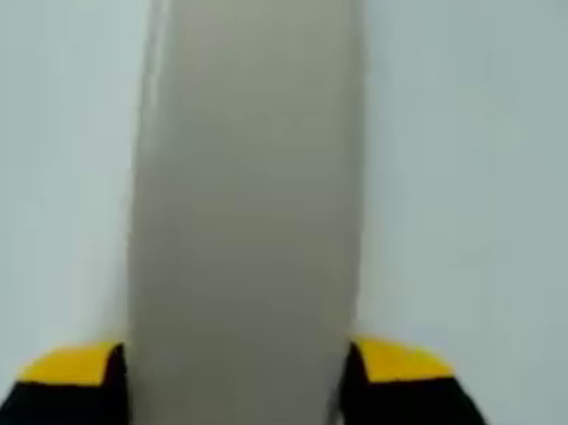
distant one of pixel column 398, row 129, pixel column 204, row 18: Pixel column 398, row 129
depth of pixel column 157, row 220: 95 mm
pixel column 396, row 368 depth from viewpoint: 98 mm
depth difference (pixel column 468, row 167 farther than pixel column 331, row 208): 55 mm
